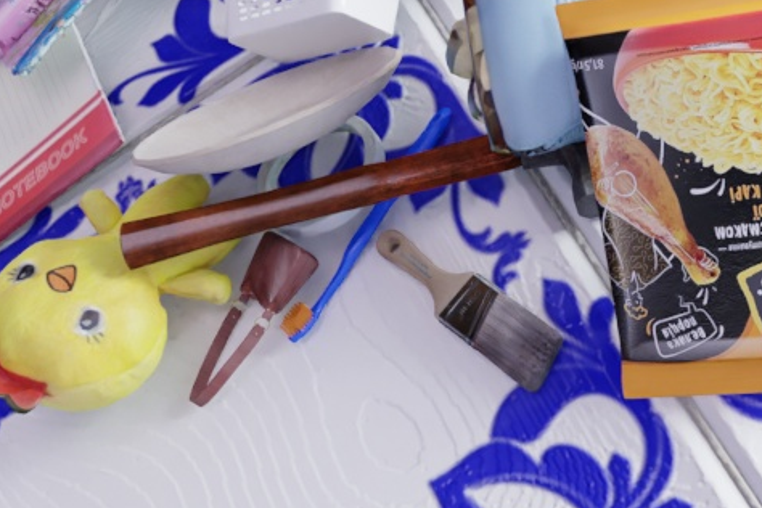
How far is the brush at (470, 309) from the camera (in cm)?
88.4
